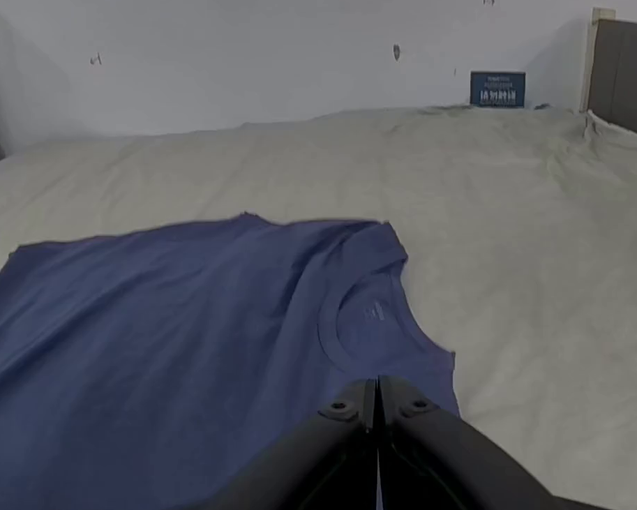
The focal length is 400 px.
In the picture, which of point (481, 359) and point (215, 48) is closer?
point (481, 359)

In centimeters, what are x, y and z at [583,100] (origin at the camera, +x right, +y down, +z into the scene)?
(79.4, -46.0, 94.9)

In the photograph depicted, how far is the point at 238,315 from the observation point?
425 mm

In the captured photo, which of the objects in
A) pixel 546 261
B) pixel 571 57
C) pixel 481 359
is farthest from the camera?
pixel 571 57

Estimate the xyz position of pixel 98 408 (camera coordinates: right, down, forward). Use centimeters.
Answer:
(-22.0, 15.3, 34.3)

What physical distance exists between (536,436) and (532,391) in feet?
0.151

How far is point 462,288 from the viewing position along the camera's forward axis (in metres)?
0.427

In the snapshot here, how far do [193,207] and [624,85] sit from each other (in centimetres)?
101.0

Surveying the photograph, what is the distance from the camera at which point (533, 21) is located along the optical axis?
0.901m

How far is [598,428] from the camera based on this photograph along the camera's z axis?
0.258 metres

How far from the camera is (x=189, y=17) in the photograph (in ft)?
3.313

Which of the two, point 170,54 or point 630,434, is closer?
point 630,434

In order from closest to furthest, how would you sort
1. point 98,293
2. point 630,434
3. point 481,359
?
point 630,434 < point 481,359 < point 98,293

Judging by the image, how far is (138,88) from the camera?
1149 mm

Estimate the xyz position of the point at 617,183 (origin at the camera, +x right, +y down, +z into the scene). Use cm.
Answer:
(51.7, -11.5, 54.7)

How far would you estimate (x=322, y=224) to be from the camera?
51.9cm

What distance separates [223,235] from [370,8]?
2.663 ft

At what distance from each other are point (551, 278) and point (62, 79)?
5.060 feet

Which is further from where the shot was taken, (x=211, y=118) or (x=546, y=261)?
(x=211, y=118)

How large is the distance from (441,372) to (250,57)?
1.045 metres

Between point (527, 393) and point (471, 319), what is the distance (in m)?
0.104

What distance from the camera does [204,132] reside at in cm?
108.5

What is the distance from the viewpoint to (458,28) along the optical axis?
3.127ft
